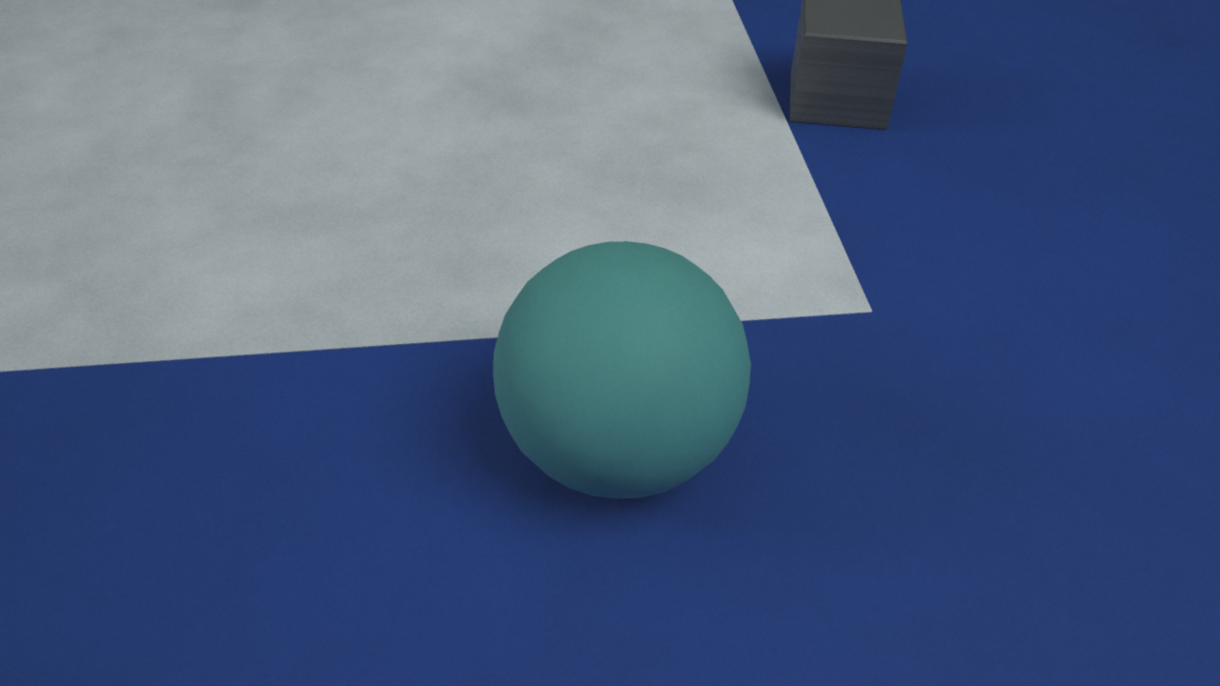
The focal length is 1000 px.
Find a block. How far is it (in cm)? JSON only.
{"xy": [847, 62], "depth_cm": 33.3}
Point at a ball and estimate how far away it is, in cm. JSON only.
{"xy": [621, 370], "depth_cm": 19.5}
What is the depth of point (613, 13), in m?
0.410
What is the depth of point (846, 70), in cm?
33.5
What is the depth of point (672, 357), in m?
0.197
